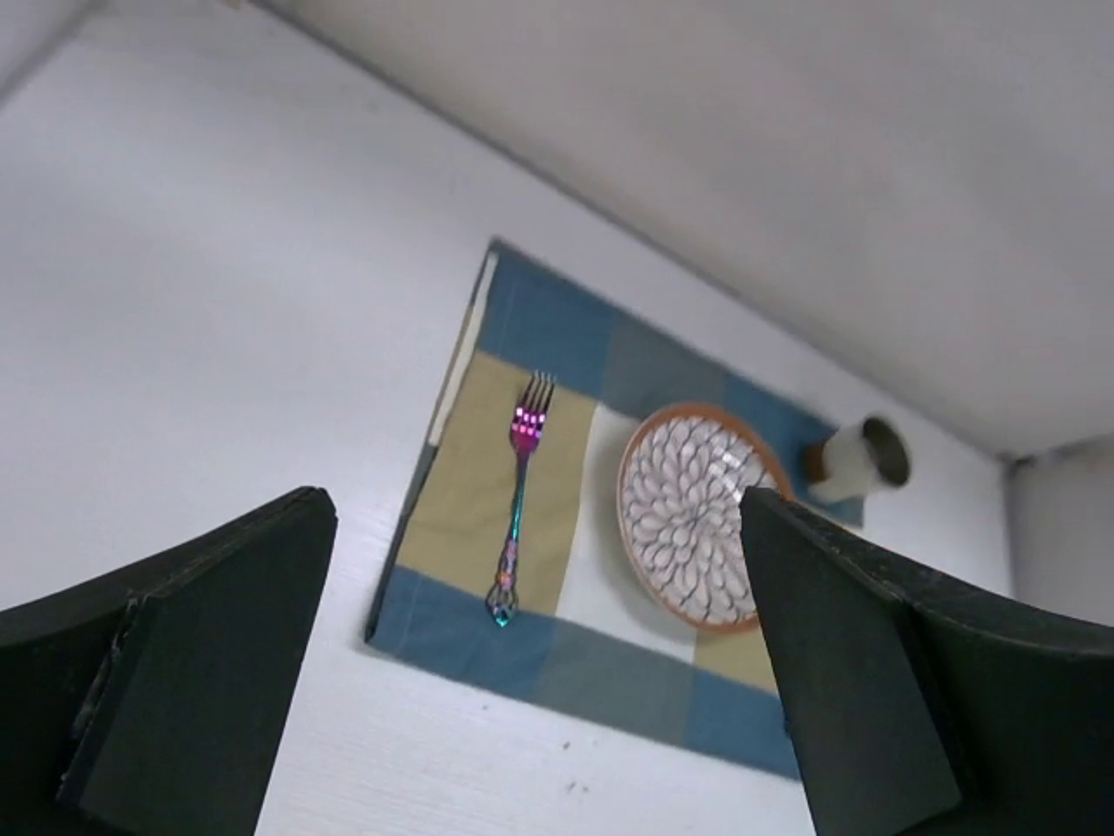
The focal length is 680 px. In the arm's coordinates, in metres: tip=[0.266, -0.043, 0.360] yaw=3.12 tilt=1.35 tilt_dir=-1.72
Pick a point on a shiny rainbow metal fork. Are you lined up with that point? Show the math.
Shiny rainbow metal fork: pixel (528, 422)
Where the gripper would land, going straight down: (292, 656)
Gap right in the picture ≈ 0.157 m
Gap up in the picture ≈ 0.191 m
Picture right, in the arm's axes = (cos(yaw), sin(yaw)) = (cos(3.12), sin(3.12)) = (-1.000, 0.022)
Picture up, in the arm's axes = (-sin(yaw), cos(yaw)) = (-0.022, -1.000)
Move = gap right * picture right + gap up * picture up = 0.157 * (-1.000, 0.022) + 0.191 * (-0.022, -1.000) = (-0.161, -0.188) m
Target = tip + move = (0.266, -0.043) + (-0.161, -0.188) = (0.105, -0.231) m
Distance to move = sqrt((-0.161)^2 + (-0.188)^2) = 0.248 m
Lined up (within 0.02 m)? 0.248 >= 0.02, so no
